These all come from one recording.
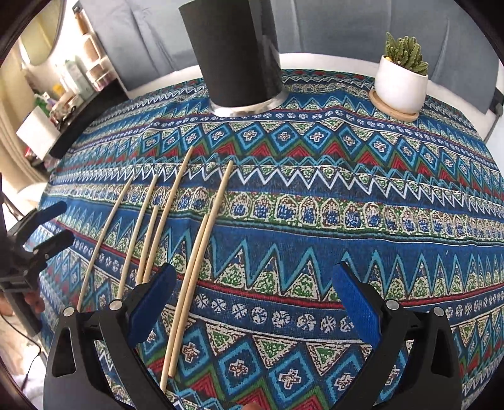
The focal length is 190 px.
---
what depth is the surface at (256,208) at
15.6 cm
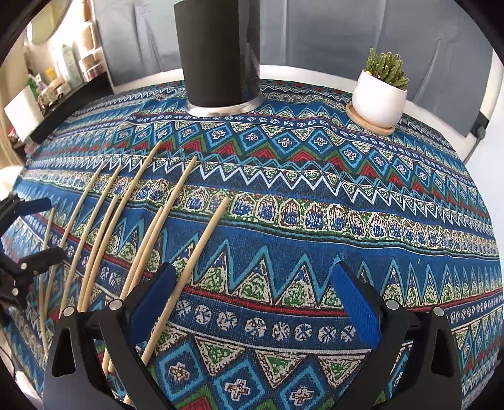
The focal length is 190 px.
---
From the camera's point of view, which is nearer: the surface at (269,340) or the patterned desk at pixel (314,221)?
The surface at (269,340)
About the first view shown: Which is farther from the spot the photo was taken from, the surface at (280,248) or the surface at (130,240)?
The surface at (130,240)
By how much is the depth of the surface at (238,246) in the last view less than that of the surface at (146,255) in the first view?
2.5 cm
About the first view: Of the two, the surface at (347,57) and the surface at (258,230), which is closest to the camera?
The surface at (258,230)
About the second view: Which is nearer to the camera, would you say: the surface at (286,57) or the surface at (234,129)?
The surface at (234,129)
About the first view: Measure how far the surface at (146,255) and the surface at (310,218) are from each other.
14.2 cm
